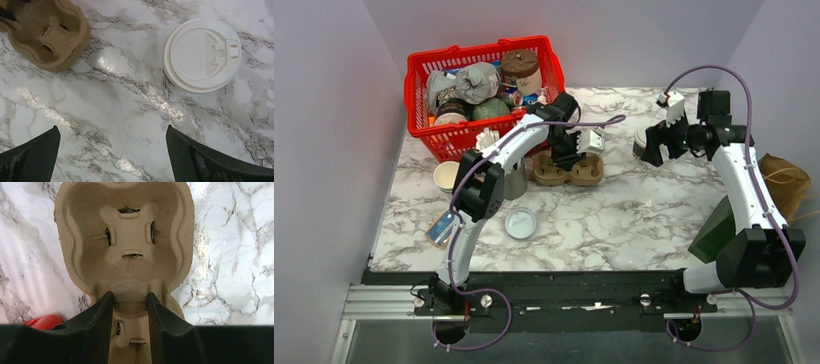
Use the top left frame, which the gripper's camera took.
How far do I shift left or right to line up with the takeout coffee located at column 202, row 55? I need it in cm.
10.1 cm to the right
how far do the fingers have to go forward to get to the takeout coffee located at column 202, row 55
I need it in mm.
around 104 mm
